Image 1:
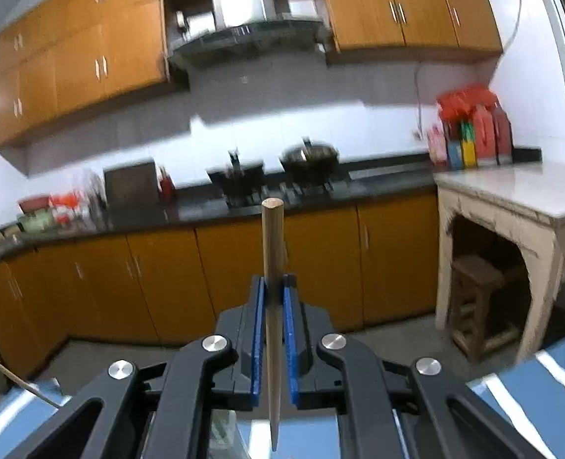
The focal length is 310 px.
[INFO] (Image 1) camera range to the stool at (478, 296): 1.00 m
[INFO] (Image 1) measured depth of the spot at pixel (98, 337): 1.62 m
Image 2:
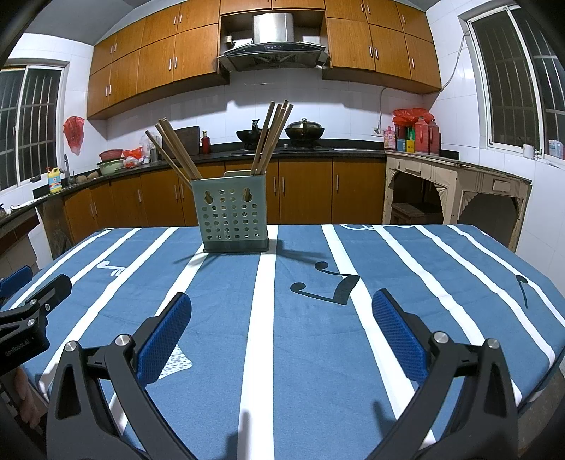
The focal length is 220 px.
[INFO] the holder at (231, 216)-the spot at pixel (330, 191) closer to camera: the holder at (231, 216)
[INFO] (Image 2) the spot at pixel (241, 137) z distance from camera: 1.60 m
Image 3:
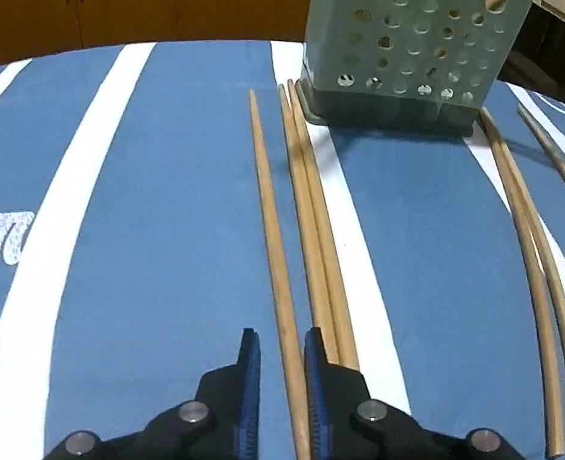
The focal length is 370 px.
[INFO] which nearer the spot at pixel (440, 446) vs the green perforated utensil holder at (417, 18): the spot at pixel (440, 446)
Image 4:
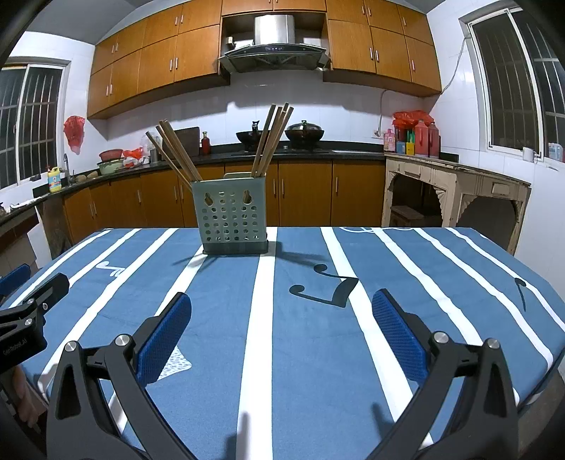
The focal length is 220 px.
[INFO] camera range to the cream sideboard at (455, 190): 0.68 m
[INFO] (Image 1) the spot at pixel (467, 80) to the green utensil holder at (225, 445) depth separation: 1.41 m
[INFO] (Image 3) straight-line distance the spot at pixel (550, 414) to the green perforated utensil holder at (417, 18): 0.21 m
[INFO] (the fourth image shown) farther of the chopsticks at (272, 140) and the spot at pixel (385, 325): the chopsticks at (272, 140)
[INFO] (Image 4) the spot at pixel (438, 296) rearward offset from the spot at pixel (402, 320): 0.18 m
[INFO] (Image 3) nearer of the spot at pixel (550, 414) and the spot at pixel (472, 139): the spot at pixel (550, 414)
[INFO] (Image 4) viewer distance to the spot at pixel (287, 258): 0.39 m
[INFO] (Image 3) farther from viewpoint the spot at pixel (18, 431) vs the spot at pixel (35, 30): the spot at pixel (35, 30)
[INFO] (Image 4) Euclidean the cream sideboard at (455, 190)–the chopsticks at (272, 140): 0.82 m
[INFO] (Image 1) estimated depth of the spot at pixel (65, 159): 1.88 m
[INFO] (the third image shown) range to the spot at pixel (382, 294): 0.15 m
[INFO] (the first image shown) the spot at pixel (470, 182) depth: 1.05 m
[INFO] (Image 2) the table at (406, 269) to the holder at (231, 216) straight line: 0.32 m
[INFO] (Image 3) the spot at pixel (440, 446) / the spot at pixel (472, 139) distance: 0.24 m
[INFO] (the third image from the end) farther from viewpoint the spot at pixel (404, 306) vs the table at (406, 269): the table at (406, 269)
